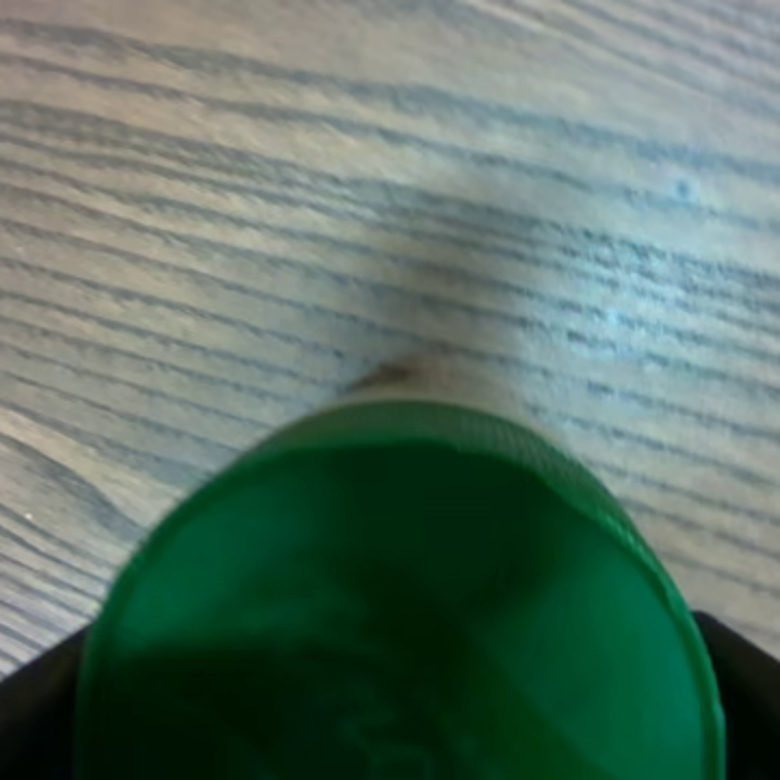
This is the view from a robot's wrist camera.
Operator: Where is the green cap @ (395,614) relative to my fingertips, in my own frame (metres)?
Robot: Left 0.002 metres / up 0.024 metres / back 0.021 metres
